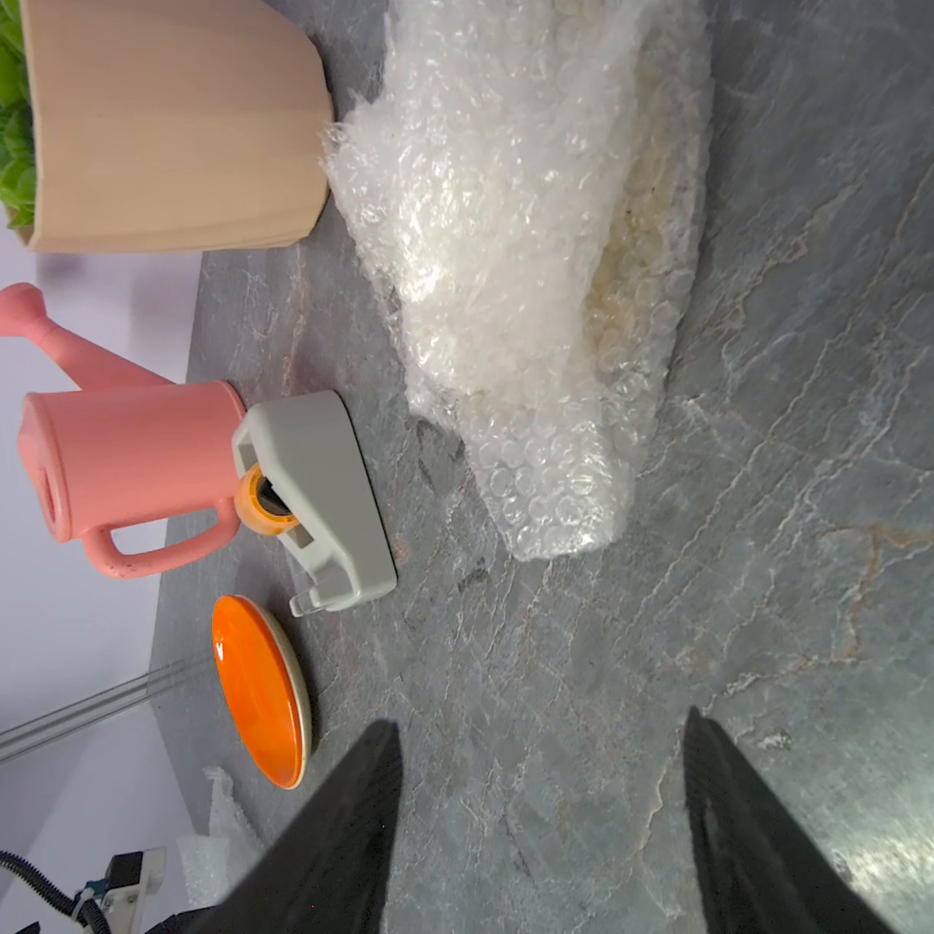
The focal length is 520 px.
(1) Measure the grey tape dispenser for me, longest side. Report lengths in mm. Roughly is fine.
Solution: 111
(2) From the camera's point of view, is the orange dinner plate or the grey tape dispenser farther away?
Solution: orange dinner plate
